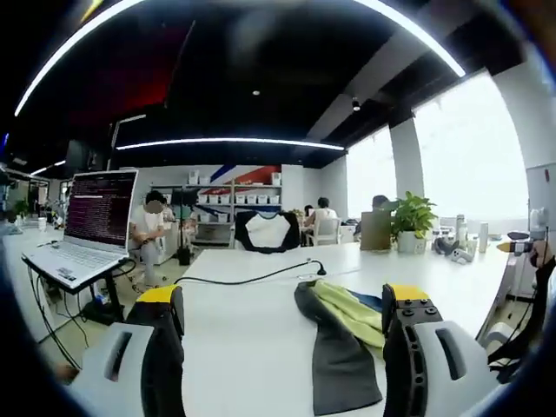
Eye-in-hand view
The range from the camera to the white table seen at (252, 348) is 0.25 metres.
Measured from the camera, the surface at (375, 136) is 3.37 metres away.
Of the crumpled garment seen at (343, 334) and the surface at (245, 162), nearest the camera position is the crumpled garment seen at (343, 334).
From the viewpoint of this photo, the surface at (268, 82) is 2.22 metres away.
In the real scene, the crumpled garment seen at (343, 334) and the white table seen at (252, 348) are separated by 0.17 metres, point to point.
Measured from the camera, the surface at (377, 163) is 3.41 metres away.
The scene depth at the surface at (208, 306) is 0.39 metres.
The real-world distance between the surface at (377, 163) and the surface at (208, 306) is approximately 3.88 metres.
